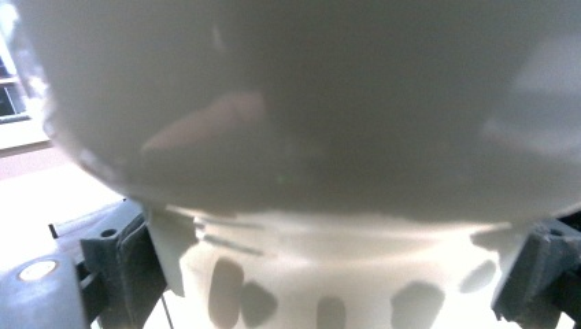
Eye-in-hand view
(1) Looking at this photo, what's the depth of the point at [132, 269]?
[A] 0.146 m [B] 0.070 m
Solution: [B]
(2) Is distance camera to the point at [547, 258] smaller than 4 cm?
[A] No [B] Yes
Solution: [A]
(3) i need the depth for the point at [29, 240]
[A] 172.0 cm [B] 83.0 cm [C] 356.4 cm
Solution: [A]
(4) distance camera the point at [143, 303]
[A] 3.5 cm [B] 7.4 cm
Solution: [B]
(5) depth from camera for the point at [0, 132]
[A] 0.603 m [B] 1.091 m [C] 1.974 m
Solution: [B]
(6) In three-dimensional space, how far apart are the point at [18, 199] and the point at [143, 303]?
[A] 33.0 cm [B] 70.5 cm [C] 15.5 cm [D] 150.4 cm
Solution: [D]
